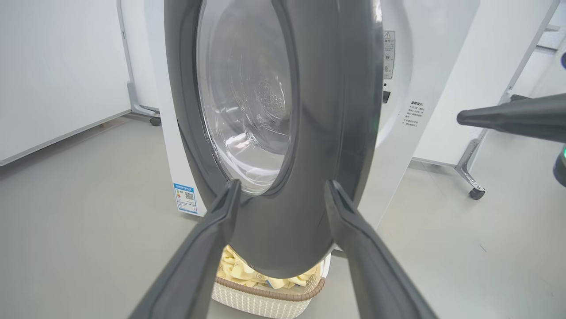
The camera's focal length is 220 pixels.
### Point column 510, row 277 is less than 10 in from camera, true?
No.

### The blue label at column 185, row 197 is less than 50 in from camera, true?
Yes.

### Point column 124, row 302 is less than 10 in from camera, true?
No.

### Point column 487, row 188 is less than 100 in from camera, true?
Yes.

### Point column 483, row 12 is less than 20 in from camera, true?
No.

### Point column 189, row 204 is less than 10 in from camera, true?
No.

